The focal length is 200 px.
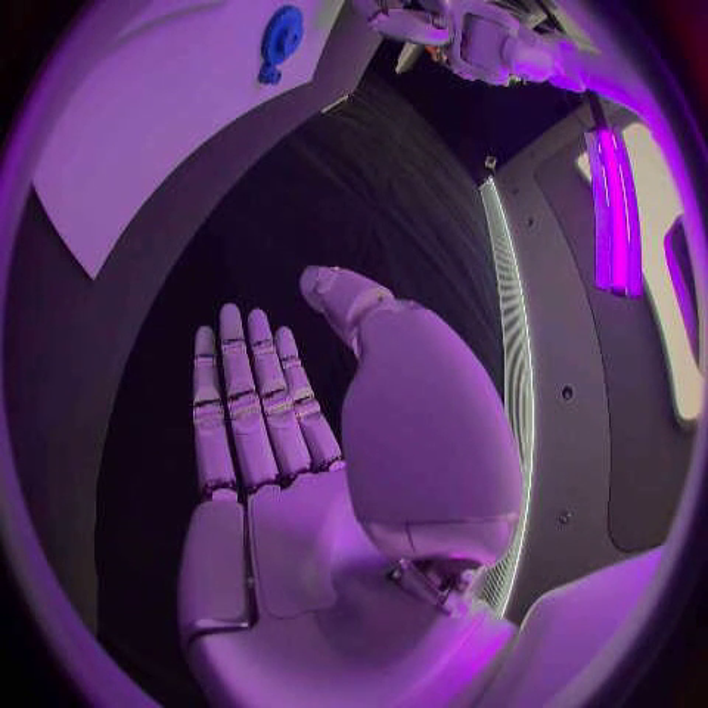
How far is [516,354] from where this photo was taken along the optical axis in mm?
1492
